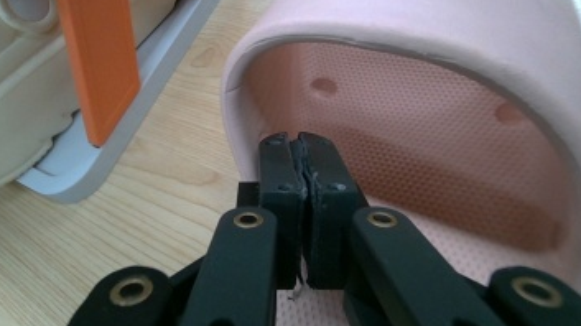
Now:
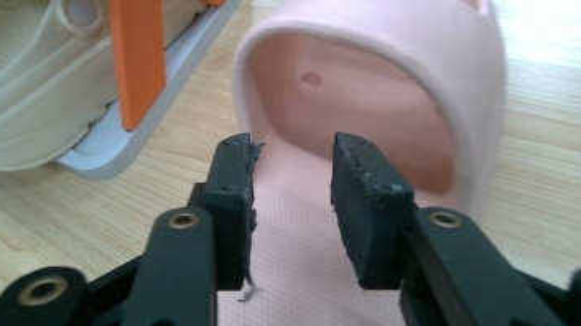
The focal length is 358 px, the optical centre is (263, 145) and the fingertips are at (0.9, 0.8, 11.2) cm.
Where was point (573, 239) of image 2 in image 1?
out of view
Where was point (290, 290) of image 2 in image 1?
out of view
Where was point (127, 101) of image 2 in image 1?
[90, 112]
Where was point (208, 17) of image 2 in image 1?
[191, 2]
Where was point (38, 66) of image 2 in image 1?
out of view
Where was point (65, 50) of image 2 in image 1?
[11, 51]
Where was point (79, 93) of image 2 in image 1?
[37, 100]
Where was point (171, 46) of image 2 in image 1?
[149, 39]
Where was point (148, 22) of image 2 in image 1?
[111, 14]
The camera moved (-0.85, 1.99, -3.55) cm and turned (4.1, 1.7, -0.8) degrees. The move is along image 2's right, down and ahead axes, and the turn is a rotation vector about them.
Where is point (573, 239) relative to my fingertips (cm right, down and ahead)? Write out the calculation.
Match in image 1: out of view, so can't triangulate
Estimated depth ≈ 13.5 cm
Right of the camera = (x - centre x) · depth / focal length = (573 - 263) · 13.5 / 358 = 11.7 cm
Down from the camera = (y - centre y) · depth / focal length = (239 - 145) · 13.5 / 358 = 3.5 cm
Offset = (right, down, depth) - fingertips = (11.7, 3.5, 13.5) - (0.9, 0.8, 11.2) = (10.8, 2.7, 2.3) cm
Between the fingers? no
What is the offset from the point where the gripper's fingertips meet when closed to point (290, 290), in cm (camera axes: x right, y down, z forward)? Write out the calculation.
Match in image 1: out of view, so can't triangulate
Estimated depth ≈ 14.9 cm
Right of the camera = (x - centre x) · depth / focal length = (290 - 263) · 14.9 / 358 = 1.1 cm
Down from the camera = (y - centre y) · depth / focal length = (290 - 145) · 14.9 / 358 = 6.0 cm
Offset = (right, down, depth) - fingertips = (1.1, 6.0, 14.9) - (0.9, 0.8, 11.2) = (0.2, 5.2, 3.7) cm
Between the fingers? no
